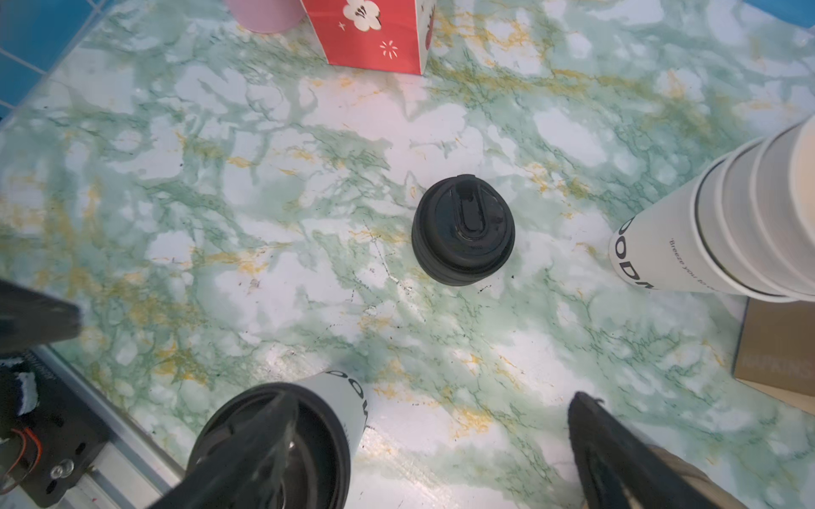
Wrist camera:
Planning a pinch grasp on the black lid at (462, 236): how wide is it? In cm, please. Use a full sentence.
The estimated width of the black lid at (462, 236) is 8.7 cm.
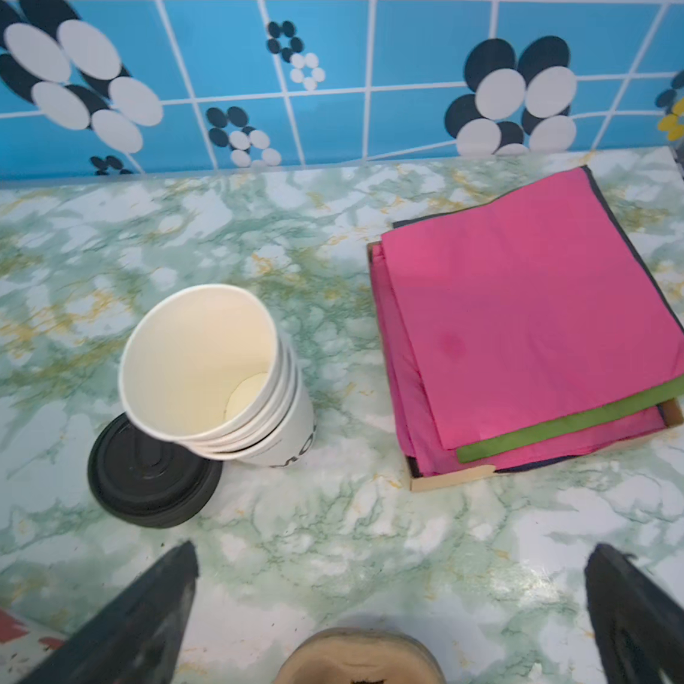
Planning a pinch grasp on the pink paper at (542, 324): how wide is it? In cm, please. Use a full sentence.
The estimated width of the pink paper at (542, 324) is 19.9 cm.
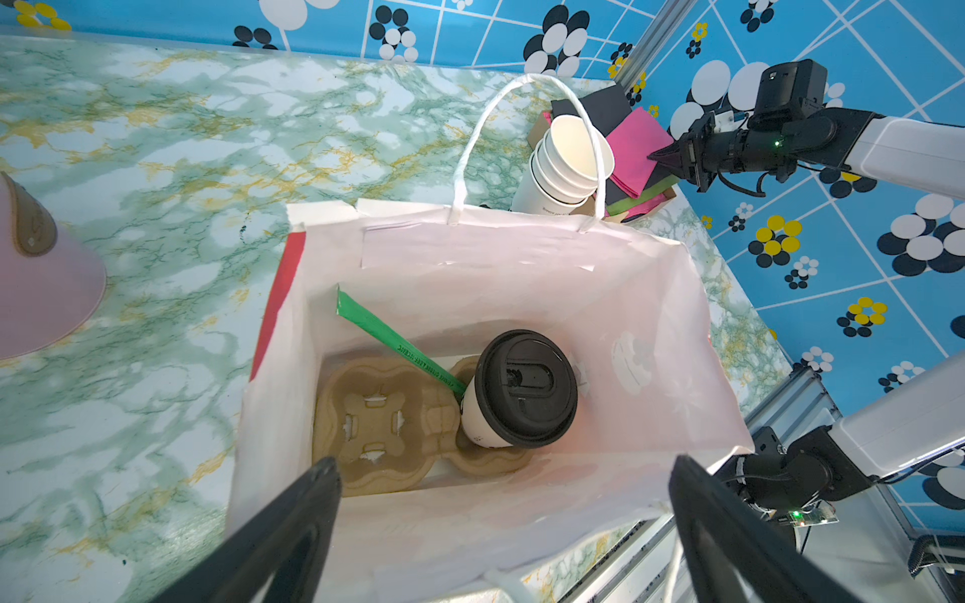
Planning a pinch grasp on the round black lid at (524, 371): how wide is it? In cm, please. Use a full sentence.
The estimated width of the round black lid at (524, 371) is 8.2 cm.
